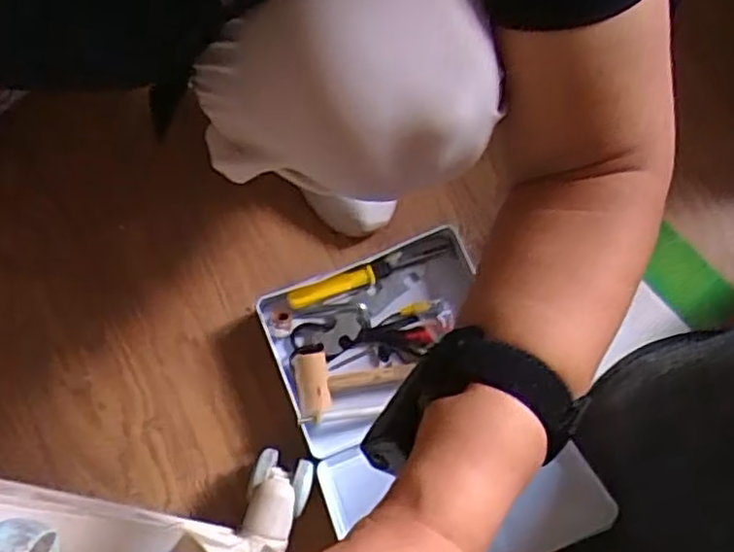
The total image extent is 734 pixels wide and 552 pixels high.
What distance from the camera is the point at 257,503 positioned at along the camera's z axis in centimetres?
54.8

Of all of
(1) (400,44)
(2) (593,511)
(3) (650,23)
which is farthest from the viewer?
(2) (593,511)

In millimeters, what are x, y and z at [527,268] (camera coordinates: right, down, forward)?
(72, -3, 307)

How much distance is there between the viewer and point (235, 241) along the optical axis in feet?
2.165

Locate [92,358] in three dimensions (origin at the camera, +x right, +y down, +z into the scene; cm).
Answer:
(-25.1, 7.5, 62.9)

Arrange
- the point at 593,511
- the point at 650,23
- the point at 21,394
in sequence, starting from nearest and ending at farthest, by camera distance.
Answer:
the point at 650,23
the point at 593,511
the point at 21,394

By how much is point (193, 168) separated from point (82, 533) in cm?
35.7

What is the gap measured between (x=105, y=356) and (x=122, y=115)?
23.6 cm

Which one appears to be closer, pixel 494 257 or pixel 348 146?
pixel 348 146

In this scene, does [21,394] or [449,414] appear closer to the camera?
[449,414]

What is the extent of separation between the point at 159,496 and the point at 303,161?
1.449 feet

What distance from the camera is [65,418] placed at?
0.613 m

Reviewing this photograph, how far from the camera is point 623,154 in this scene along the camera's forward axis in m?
0.315

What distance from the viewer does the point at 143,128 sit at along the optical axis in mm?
679

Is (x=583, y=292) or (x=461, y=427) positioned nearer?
(x=461, y=427)

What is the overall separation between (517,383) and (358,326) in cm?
35.9

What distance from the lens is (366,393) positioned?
612mm

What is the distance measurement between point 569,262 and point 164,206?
46.7cm

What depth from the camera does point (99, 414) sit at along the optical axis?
620 millimetres

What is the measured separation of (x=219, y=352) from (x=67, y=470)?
6.52 inches

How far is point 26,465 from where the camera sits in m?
0.601

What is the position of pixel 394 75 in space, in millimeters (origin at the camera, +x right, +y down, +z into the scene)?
(10, -76, 260)

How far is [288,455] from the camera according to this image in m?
0.602
